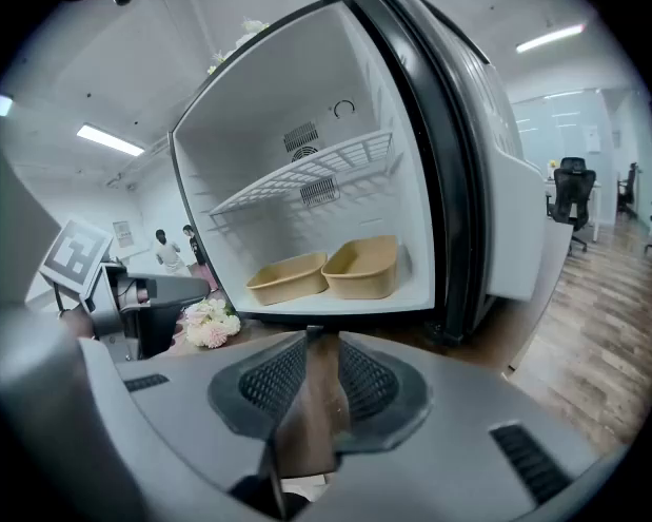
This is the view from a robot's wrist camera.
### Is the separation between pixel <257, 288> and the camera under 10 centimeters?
no

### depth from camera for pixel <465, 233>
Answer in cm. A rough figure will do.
11 centimeters

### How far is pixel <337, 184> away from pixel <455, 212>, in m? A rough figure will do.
0.30 meters

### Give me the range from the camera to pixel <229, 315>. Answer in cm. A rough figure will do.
33 centimeters

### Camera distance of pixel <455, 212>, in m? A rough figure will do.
0.11 meters

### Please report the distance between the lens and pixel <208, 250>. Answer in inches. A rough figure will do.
11 inches

